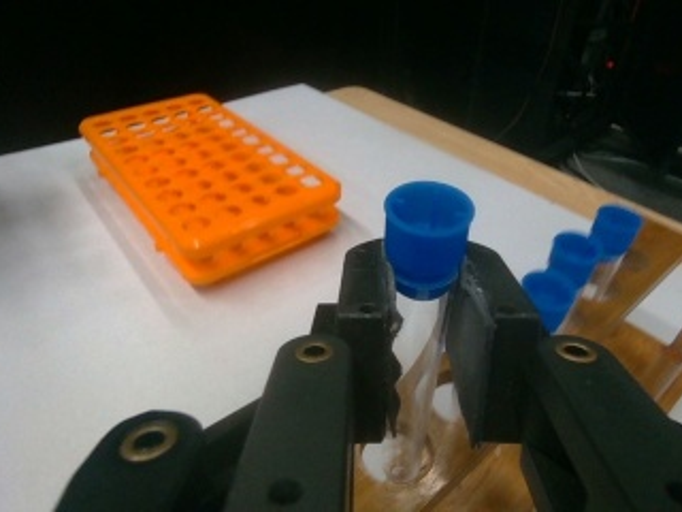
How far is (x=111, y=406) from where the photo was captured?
0.838ft

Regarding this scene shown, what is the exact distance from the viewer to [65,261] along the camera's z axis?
1.157 feet

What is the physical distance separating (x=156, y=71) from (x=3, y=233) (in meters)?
0.783

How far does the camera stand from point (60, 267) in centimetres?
34.7

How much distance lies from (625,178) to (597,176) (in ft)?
0.337

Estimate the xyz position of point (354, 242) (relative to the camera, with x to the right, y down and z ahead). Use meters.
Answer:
(0.012, -0.011, 0.367)

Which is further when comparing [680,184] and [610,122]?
[610,122]

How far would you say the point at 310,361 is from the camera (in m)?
0.068

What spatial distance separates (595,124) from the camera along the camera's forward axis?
1838mm

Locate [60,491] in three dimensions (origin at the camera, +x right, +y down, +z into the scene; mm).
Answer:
(-128, 108, 221)

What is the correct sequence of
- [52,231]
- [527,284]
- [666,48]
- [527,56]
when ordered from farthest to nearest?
1. [666,48]
2. [527,56]
3. [52,231]
4. [527,284]

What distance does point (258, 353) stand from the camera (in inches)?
11.09

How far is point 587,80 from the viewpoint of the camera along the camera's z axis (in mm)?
1718

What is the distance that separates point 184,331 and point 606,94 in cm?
198.9

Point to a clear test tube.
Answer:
(418, 353)

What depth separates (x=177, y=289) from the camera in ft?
1.076

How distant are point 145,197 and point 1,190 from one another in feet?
0.651

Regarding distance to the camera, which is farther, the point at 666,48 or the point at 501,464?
the point at 666,48
